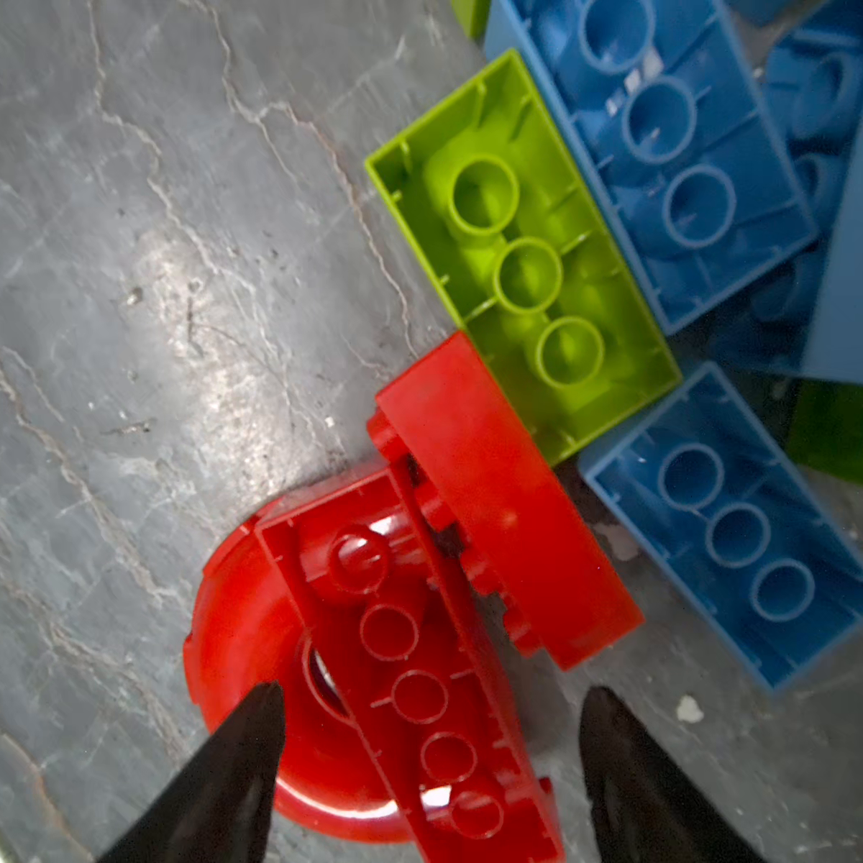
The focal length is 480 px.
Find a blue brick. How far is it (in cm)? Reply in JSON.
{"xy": [690, 472], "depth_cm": 10.2}
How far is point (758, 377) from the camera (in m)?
0.116
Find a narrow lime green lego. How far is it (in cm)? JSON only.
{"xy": [480, 181], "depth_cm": 9.1}
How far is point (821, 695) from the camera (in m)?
0.132
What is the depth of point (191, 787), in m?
0.067
